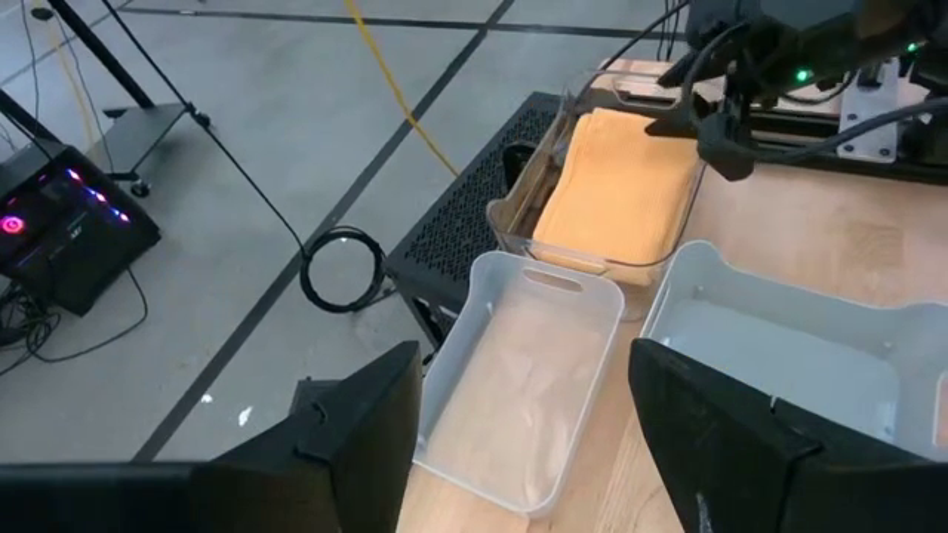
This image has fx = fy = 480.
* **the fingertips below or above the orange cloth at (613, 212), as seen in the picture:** below
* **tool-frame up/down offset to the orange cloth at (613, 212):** 5.6 cm down
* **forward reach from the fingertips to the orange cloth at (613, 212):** 38.8 cm
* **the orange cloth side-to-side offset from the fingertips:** 12.8 cm right
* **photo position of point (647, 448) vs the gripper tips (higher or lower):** lower
